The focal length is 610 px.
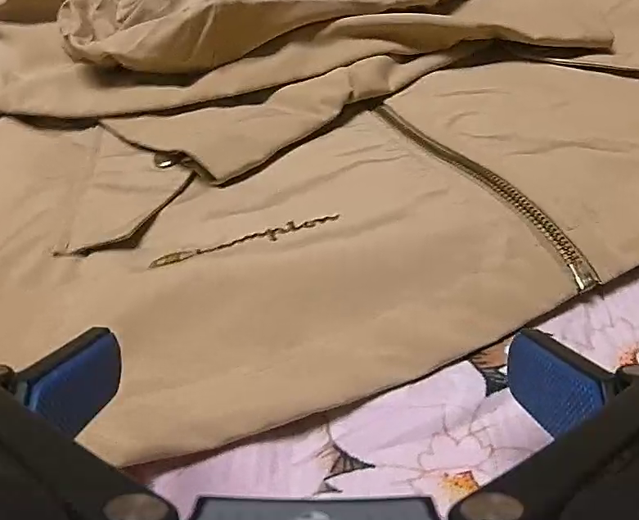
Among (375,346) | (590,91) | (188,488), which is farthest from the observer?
(590,91)

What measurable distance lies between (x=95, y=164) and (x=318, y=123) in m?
0.12

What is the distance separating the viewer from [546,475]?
7.1cm

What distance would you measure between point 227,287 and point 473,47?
0.24 meters

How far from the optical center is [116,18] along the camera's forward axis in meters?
0.41

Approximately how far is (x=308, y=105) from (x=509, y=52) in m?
0.14

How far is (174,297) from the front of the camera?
22.6cm

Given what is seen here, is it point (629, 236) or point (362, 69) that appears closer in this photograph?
point (629, 236)

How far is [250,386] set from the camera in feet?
0.68

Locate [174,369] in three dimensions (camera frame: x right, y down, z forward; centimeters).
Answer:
(-5.1, 3.9, 21.3)

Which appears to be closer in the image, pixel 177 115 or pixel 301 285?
pixel 301 285

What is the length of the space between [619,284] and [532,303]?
41 millimetres

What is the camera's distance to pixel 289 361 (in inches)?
8.44

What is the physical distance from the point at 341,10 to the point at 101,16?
194mm

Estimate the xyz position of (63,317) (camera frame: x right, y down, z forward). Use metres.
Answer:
(-0.099, 0.024, 0.225)

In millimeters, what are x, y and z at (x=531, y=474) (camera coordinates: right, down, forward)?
(26, 28, 72)

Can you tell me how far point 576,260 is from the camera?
0.730 feet

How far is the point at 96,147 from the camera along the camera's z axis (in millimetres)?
333

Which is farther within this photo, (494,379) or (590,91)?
(590,91)

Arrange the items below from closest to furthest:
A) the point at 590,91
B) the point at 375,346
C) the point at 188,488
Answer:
the point at 188,488 < the point at 375,346 < the point at 590,91

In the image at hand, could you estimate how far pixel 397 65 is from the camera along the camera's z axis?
1.189 feet

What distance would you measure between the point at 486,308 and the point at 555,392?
98 mm

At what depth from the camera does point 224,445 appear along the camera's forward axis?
0.20 meters
